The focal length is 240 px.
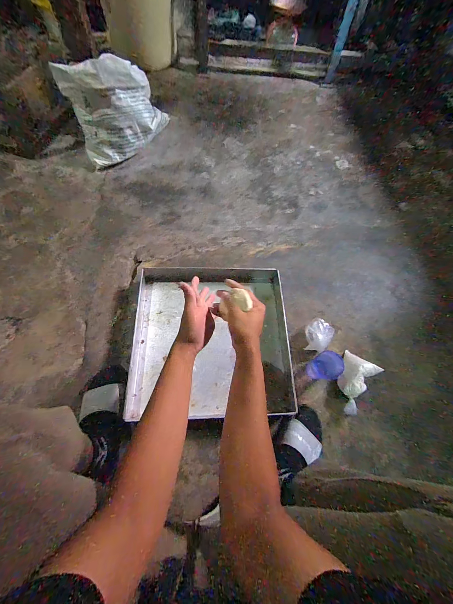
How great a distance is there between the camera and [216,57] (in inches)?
55.00

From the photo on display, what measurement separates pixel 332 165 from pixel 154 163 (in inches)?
32.68

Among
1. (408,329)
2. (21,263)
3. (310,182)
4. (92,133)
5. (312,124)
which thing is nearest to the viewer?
(408,329)

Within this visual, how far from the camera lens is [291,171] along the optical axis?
3.570 ft

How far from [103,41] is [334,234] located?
144.3 centimetres

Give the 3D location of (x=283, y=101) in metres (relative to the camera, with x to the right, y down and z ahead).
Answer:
(0.317, -1.119, 1.335)

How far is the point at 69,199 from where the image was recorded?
91.5cm

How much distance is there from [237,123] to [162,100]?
1.390ft

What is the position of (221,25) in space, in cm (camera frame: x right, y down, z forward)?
(-2.8, -152.0, 131.6)

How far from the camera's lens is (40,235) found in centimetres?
86.2

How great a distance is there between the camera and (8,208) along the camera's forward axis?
0.87m

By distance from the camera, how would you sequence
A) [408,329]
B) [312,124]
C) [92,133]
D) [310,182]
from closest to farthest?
[408,329], [92,133], [310,182], [312,124]

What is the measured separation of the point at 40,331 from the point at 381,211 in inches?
52.87

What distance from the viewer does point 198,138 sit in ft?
3.69

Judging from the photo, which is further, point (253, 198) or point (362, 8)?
point (362, 8)

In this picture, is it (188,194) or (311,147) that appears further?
(311,147)

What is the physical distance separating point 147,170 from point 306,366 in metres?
0.97

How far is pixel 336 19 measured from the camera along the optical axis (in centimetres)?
124.3

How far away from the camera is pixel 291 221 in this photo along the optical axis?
0.98 metres

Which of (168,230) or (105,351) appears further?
(168,230)

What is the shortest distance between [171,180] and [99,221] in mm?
340

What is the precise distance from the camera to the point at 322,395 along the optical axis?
687 millimetres

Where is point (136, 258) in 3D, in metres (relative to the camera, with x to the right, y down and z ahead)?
(-0.318, -0.152, 0.842)
